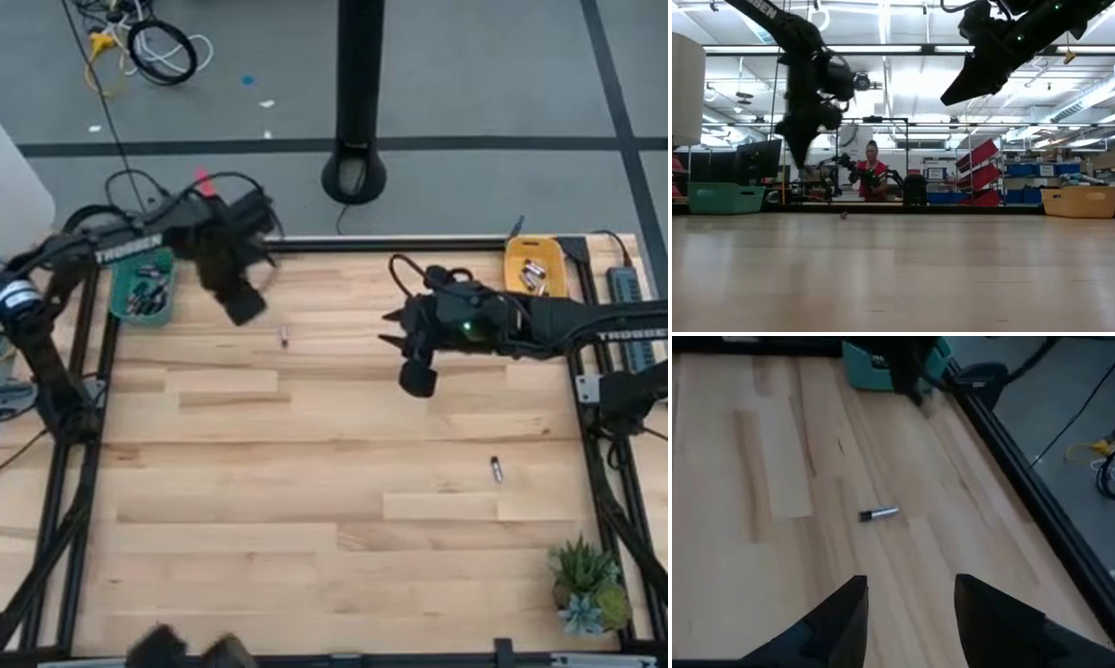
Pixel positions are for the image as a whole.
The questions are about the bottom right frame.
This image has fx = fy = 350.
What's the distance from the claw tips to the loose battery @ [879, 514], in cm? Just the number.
25.8

